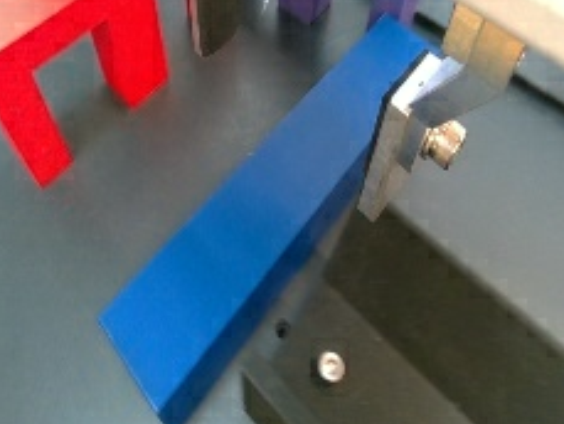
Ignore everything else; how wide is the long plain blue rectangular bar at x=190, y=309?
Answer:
4.8 cm
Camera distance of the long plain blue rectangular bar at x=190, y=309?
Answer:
14.7 cm
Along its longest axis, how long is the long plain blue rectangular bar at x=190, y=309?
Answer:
19.5 cm
